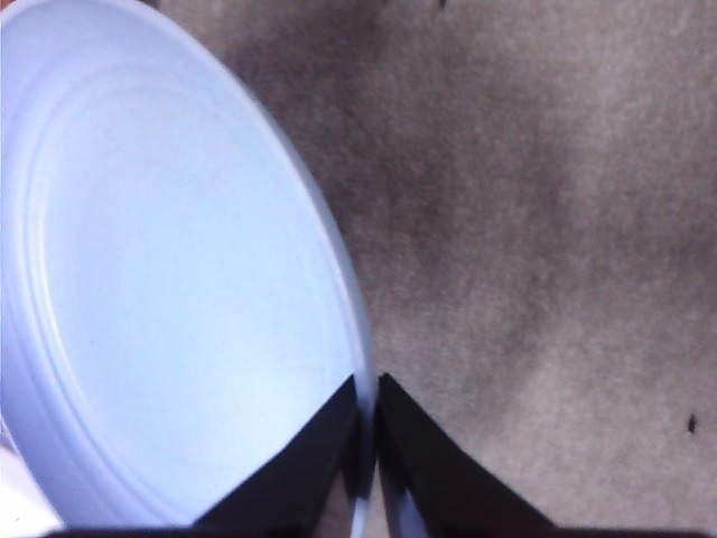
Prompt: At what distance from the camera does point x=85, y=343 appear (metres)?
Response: 0.208 m

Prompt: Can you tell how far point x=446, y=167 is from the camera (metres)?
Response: 0.190 m

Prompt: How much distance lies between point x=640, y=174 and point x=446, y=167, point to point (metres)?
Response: 0.064 m

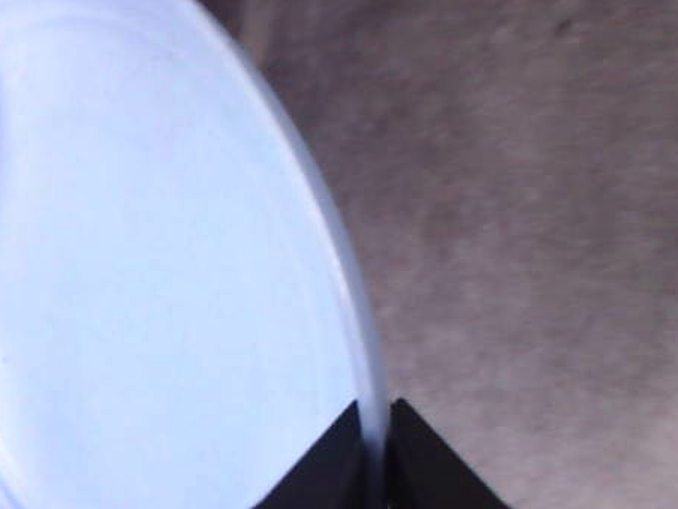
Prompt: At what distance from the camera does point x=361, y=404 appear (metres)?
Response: 0.104 m

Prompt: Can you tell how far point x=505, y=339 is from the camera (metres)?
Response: 0.241 m

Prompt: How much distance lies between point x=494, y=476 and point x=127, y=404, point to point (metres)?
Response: 0.131 m

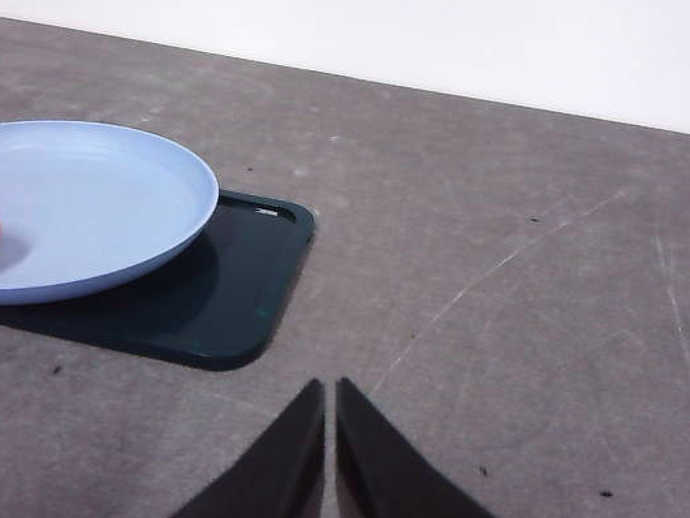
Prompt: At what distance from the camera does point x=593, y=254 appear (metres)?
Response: 0.433 m

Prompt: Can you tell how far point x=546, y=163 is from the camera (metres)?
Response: 0.566 m

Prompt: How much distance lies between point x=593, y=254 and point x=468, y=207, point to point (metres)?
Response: 0.097 m

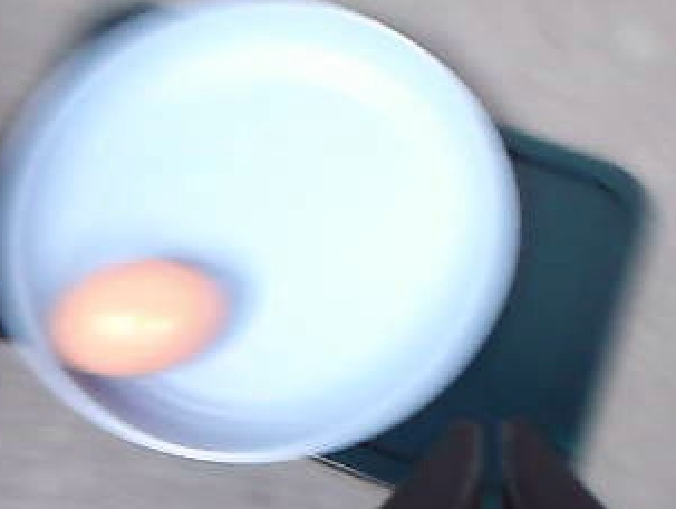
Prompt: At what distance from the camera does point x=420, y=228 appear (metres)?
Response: 0.425 m

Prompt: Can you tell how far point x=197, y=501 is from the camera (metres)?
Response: 0.406 m

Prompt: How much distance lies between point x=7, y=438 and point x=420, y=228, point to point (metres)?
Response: 0.180 m

